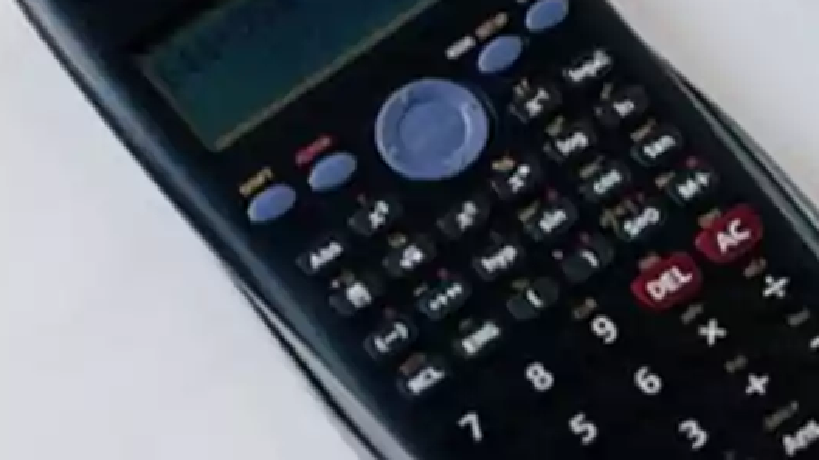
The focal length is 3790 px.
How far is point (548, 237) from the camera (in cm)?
59.8
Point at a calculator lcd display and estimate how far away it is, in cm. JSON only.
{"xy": [321, 5], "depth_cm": 61.8}
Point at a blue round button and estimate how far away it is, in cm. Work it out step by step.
Pixel: (431, 130)
Opposite edges: (376, 140), (489, 118)
Size in pixels = √((489 − 376)² + (140 − 118)²) = 115 px
Real size ≈ 1.8 cm
Depth = focal length × real size / size in pixels = 3790 × 1.8 / 115 = 59.3 cm
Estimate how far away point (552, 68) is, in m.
0.614
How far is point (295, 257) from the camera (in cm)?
59.6
